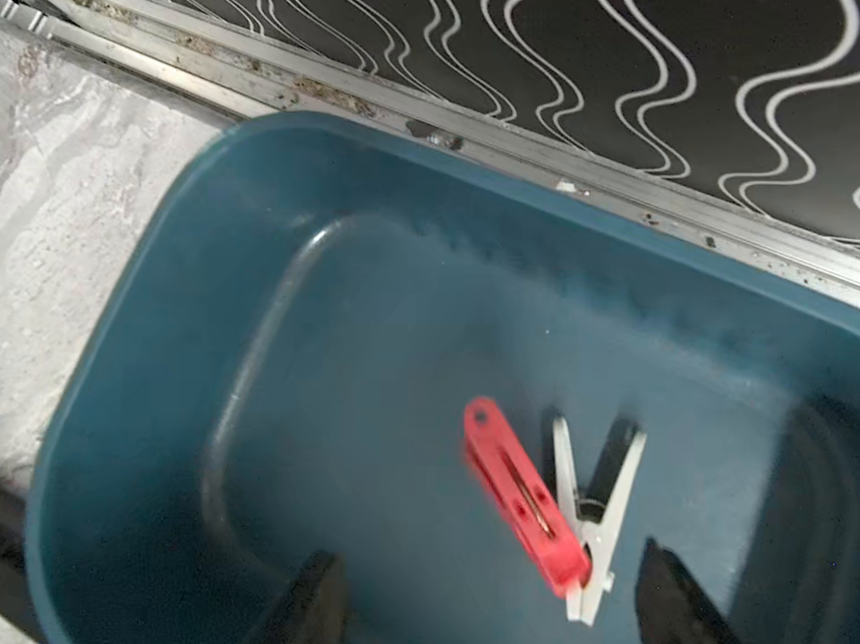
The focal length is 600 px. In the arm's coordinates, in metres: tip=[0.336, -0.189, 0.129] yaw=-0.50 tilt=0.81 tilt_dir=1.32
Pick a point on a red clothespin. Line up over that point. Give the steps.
Red clothespin: at (523, 498)
Where the gripper would land: (585, 524)
Offset right in the picture ≈ -0.019 m
Offset up in the picture ≈ 0.007 m
Picture right, in the arm's axes = (cos(yaw), sin(yaw)) = (cos(-0.50), sin(-0.50)) = (0.878, -0.479)
Picture up, in the arm's axes = (-sin(yaw), cos(yaw)) = (0.479, 0.878)
Move = offset right * picture right + offset up * picture up = -0.019 * (0.878, -0.479) + 0.007 * (0.479, 0.878) = (-0.013, 0.015) m
Target = tip + move = (0.336, -0.189) + (-0.013, 0.015) = (0.323, -0.174) m
Length of the move = sqrt((-0.013)^2 + 0.015^2) = 0.01985 m
Lined up to begin with (within 0.02 m)? 0.01985 < 0.02, so yes
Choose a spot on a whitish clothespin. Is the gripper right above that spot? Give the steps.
Whitish clothespin: at (615, 512)
Where the gripper would land: (585, 524)
Offset right in the picture ≈ 0.009 m
Offset up in the picture ≈ 0.003 m
Picture right, in the arm's axes = (cos(yaw), sin(yaw)) = (cos(-0.50), sin(-0.50)) = (0.878, -0.479)
Picture up, in the arm's axes = (-sin(yaw), cos(yaw)) = (0.479, 0.878)
Move = offset right * picture right + offset up * picture up = 0.009 * (0.878, -0.479) + 0.003 * (0.479, 0.878) = (0.009, -0.002) m
Target = tip + move = (0.336, -0.189) + (0.009, -0.002) = (0.345, -0.191) m
Length of the move = sqrt(0.009^2 + (-0.002)^2) = 0.009 m
Lined up (within 0.02 m)? 0.009 < 0.02, so yes
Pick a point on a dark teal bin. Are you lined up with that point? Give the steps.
Dark teal bin: at (183, 241)
Where the gripper would land: (585, 524)
Offset right in the picture ≈ -0.129 m
Offset up in the picture ≈ 0.084 m
Picture right, in the arm's axes = (cos(yaw), sin(yaw)) = (cos(-0.50), sin(-0.50)) = (0.878, -0.479)
Picture up, in the arm's axes = (-sin(yaw), cos(yaw)) = (0.479, 0.878)
Move = offset right * picture right + offset up * picture up = -0.129 * (0.878, -0.479) + 0.084 * (0.479, 0.878) = (-0.073, 0.136) m
Target = tip + move = (0.336, -0.189) + (-0.073, 0.136) = (0.263, -0.053) m
Length of the move = sqrt((-0.073)^2 + 0.136^2) = 0.154 m
Lined up (within 0.02 m)? 0.154 >= 0.02, so no
